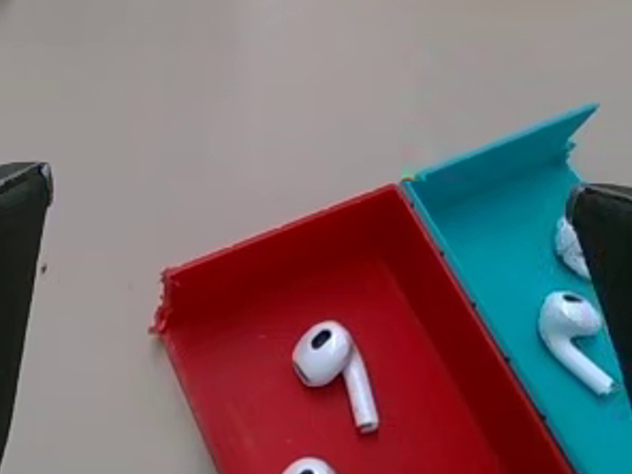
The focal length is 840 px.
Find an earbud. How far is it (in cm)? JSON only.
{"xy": [323, 355], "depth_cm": 22.4}
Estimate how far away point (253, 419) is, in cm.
22.1
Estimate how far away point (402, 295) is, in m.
0.24
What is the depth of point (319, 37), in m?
0.29
